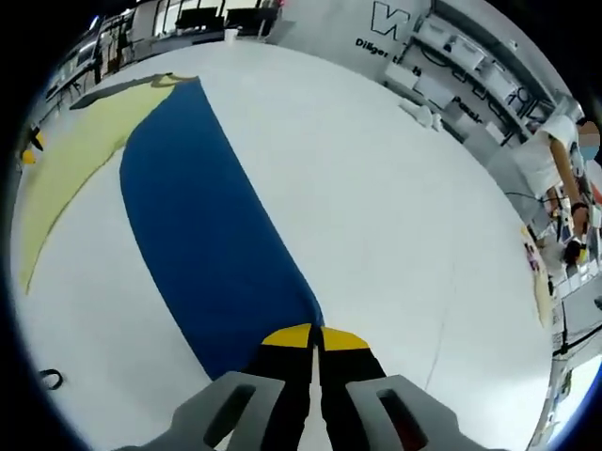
Input: Estimate, in the real 3D scene, the distance from the table at x=395, y=188 to the blue sleeve at x=207, y=235.
A: 21.1 centimeters
B: 8.2 centimeters
C: 13.1 centimeters
D: 34.0 centimeters
Output: A
Input: Is the table at x=395, y=188 more in the foreground than the blue sleeve at x=207, y=235?
A: No
B: Yes
Output: A
Input: If you measured straight from pixel x=301, y=233 to pixel x=308, y=191 with a ruler, what would you get?
A: 9.1 centimeters
B: 18.2 centimeters
C: 36.2 centimeters
D: 4.6 centimeters
Output: D
